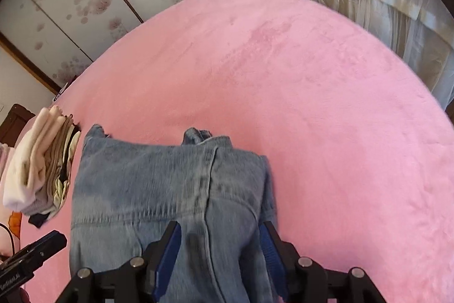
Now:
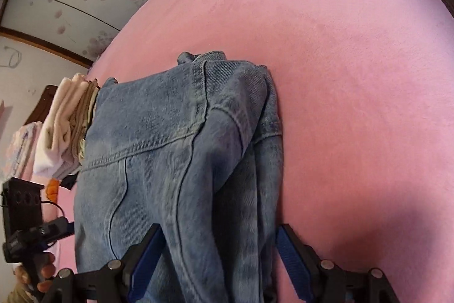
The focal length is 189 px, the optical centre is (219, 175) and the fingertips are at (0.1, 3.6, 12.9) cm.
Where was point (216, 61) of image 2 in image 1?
[226, 147]
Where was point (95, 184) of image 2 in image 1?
[100, 242]
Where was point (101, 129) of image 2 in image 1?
[96, 184]
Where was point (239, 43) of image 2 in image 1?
[238, 125]
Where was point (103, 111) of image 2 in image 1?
[94, 164]
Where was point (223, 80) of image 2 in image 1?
[234, 168]
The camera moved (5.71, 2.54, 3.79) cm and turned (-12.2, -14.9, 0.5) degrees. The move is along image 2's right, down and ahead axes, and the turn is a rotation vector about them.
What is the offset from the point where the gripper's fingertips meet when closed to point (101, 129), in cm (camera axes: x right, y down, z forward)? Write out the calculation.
Match in image 1: (96, 184)
Lens distortion: too large to triangulate
Depth ~ 19.4 cm
Right of the camera ~ -14.4 cm
Down from the camera ~ -5.6 cm
Offset = (right, down, depth) - fingertips = (-14.4, -5.6, 19.4) - (0.1, 3.6, 12.9) = (-14.5, -9.2, 6.5) cm
Would closing now pinch that exact spot? no
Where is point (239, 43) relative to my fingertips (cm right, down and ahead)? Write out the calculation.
Match in image 1: (238, 125)
Lens distortion: large, but it mostly cancels out here
Corrected for the turn = (238, 125) rotated by (12.2, 14.9, -0.5) degrees = (294, 73)
Shift in x = 294 - 239 = 55 px
Pixels from centre = 294 - 219 = 75 px
Depth = (focal length * move right - pixels from centre * move ahead) / shift = (189 * 5.71 - 75 * 3.79) / 55 = (1079.19 - 284.25) / 55 = 794.94 / 55 = 14.5 cm
Right of the camera ~ 1.9 cm
Down from the camera ~ -12.4 cm
Offset = (right, down, depth) - fingertips = (1.9, -12.4, 14.5) - (0.1, 3.6, 12.9) = (1.8, -16.0, 1.6) cm
Would closing now pinch that exact spot? no
